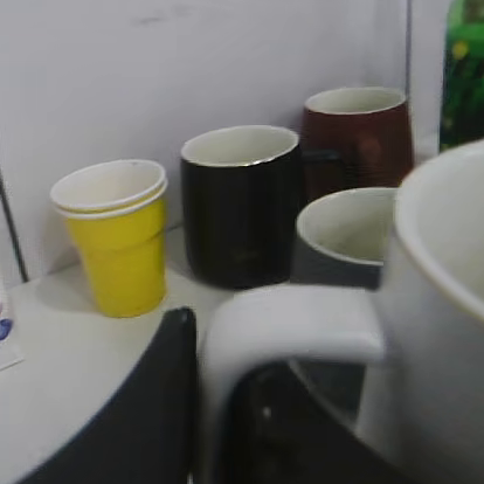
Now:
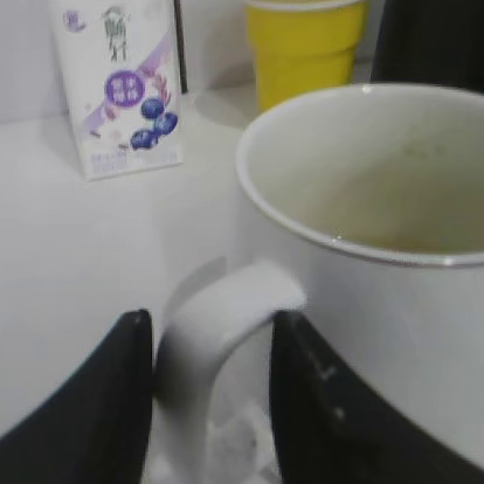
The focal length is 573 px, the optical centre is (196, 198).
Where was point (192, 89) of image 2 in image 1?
[33, 276]
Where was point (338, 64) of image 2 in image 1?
[150, 249]
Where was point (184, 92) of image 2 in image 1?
[25, 282]
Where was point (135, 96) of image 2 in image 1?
out of view
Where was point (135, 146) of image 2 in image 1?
out of view
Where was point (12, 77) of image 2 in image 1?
out of view
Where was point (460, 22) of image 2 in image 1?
[237, 204]
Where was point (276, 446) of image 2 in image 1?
on the gripper
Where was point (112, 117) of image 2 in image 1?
out of view
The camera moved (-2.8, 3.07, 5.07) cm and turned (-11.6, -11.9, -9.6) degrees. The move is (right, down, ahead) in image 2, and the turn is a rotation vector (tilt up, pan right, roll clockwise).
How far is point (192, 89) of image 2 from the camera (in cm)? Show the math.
In image 1: (33, 276)
Lens distortion: small
Corrected for the turn = (33, 276) rotated by (11.6, 11.9, 9.6) degrees = (156, 141)
Parallax in y = 141 − 89 = 52 px
Pixels from centre = 141 − 198 = -57 px
Depth = (focal length × move down − pixels from centre × move ahead) ÷ parallax = (573 × 3.07 − (-57) × 5.07) ÷ 52 = (1759.11 − (-288.99)) ÷ 52 = 2048.1 ÷ 52 = 39.4 cm
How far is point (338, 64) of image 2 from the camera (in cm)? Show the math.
In image 1: (150, 249)
Lens distortion: small
Corrected for the turn = (150, 249) rotated by (11.6, 11.9, 9.6) degrees = (271, 134)
Parallax in y = 134 − 64 = 70 px
Pixels from centre = 134 − 198 = -64 px
Depth = (focal length × move down − pixels from centre × move ahead) ÷ parallax = (573 × 3.07 − (-64) × 5.07) ÷ 70 = (1759.11 − (-324.48)) ÷ 70 = 2083.59 ÷ 70 = 29.8 cm
